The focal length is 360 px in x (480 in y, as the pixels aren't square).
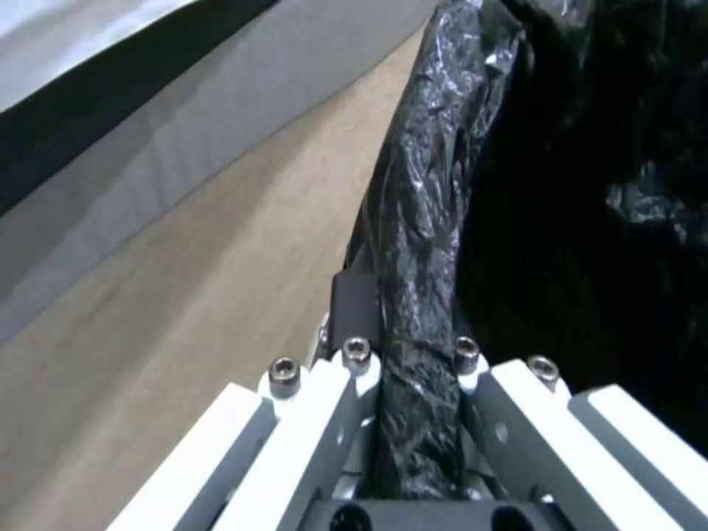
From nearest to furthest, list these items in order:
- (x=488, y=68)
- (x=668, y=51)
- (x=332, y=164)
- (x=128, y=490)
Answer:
(x=488, y=68) → (x=668, y=51) → (x=128, y=490) → (x=332, y=164)

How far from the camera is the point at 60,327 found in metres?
0.446

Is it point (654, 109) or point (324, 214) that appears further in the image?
point (324, 214)

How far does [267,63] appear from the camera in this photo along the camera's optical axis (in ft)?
1.831

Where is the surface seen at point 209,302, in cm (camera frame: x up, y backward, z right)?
(-4.1, -49.0, -19.8)

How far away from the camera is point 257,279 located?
0.519 metres

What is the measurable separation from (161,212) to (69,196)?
0.135 meters

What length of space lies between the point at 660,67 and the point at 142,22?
35.7cm

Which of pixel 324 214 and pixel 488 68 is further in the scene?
pixel 324 214

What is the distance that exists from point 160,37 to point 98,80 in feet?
0.233

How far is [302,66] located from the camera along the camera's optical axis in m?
0.623

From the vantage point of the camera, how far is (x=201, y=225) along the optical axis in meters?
0.546

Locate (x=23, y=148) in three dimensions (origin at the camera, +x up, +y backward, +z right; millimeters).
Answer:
(67, -278, -259)

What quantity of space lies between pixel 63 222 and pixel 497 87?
18.95 inches

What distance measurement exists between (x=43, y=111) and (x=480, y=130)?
323 mm

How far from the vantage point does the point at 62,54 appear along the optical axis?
0.833ft

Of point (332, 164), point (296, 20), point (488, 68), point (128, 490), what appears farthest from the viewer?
point (332, 164)

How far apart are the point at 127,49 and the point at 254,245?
0.861 feet

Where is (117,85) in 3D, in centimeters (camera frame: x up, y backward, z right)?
(12.4, -33.3, -22.1)

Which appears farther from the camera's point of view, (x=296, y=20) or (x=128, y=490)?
(x=296, y=20)

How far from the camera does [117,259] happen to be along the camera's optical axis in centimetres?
49.7

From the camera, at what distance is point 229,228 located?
552 millimetres

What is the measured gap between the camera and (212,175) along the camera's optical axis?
58.4cm
